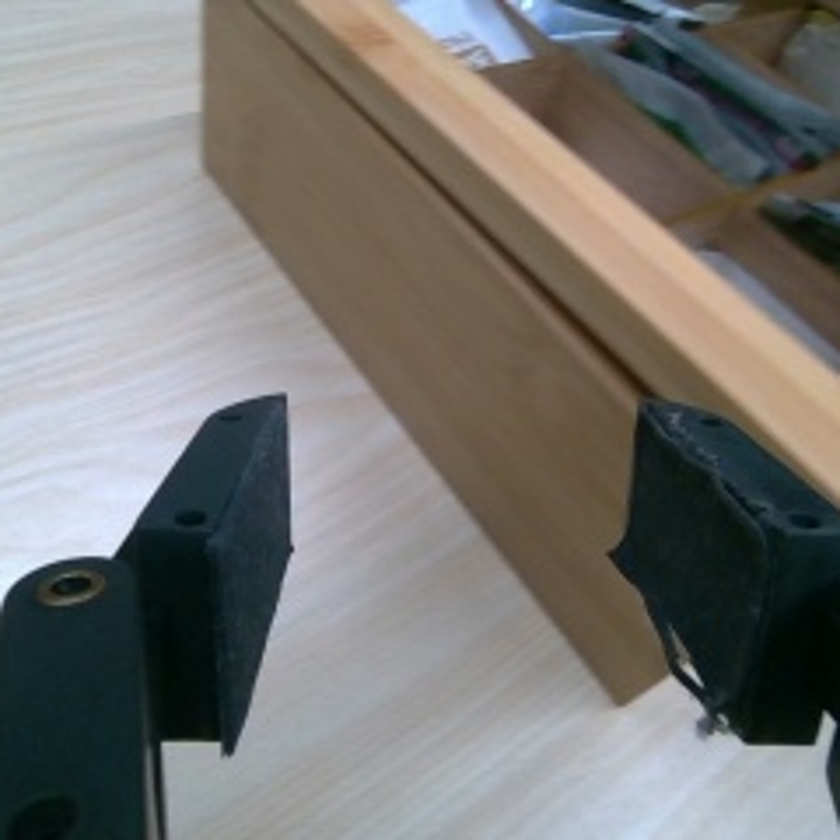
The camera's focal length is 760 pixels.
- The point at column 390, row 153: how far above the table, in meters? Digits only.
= 0.073
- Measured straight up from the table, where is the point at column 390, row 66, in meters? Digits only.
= 0.088
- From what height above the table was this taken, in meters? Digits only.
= 0.179
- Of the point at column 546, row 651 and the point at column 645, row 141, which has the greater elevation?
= point at column 645, row 141
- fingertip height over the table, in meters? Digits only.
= 0.087
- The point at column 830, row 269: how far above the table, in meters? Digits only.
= 0.073
